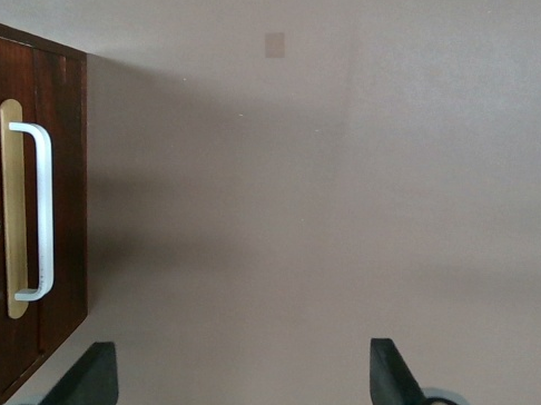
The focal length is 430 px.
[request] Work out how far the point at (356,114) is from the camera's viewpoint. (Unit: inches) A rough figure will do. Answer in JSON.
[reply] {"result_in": 21}
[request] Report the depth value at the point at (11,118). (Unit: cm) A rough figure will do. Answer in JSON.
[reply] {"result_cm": 39}
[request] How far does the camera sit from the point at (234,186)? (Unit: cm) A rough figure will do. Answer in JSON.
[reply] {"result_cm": 56}
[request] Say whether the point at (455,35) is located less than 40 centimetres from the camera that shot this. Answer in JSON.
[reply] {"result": false}
